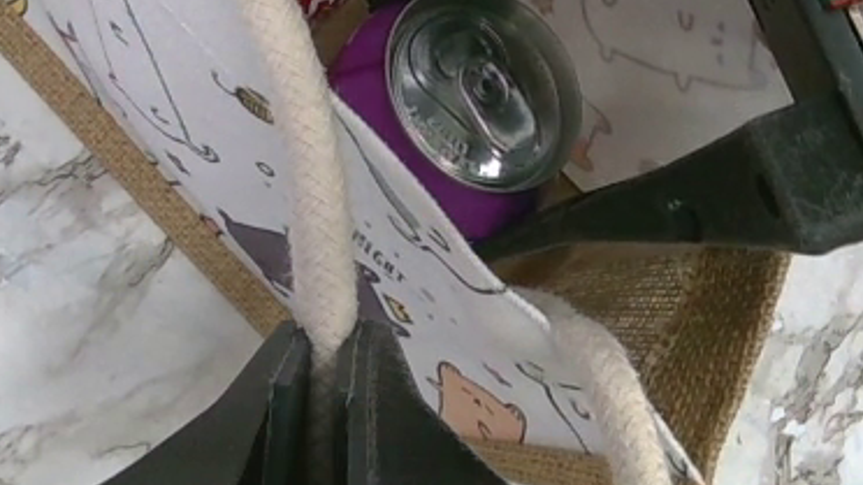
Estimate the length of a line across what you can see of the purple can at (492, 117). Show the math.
True size ≈ 5.7 cm
Endpoints: (393, 5), (549, 180)
Size in the image = √((549 - 393)² + (180 - 5)²) = 234 px
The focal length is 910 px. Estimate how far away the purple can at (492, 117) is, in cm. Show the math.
Depth = focal length · true size / size in the image = 910 · 5.7 / 234 = 22.2 cm
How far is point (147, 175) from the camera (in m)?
0.294
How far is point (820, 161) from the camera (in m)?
0.127
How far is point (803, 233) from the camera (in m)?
0.132
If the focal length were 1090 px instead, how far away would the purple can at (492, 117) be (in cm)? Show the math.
Depth = focal length · true size / size in the image = 1090 · 5.7 / 234 = 26.6 cm
